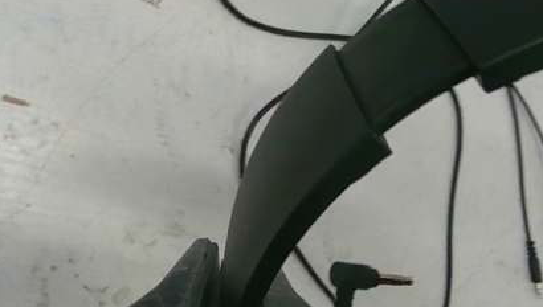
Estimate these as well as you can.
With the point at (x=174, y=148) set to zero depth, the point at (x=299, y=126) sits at -22.8 centimetres.
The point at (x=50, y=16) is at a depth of 29.0 centimetres.
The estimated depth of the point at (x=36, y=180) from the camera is 28.0 centimetres.
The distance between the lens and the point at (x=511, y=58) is 7.0 centimetres.
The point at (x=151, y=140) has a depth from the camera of 31.1 centimetres.
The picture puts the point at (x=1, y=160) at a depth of 27.3 centimetres.
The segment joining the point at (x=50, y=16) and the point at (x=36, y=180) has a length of 8.3 centimetres.
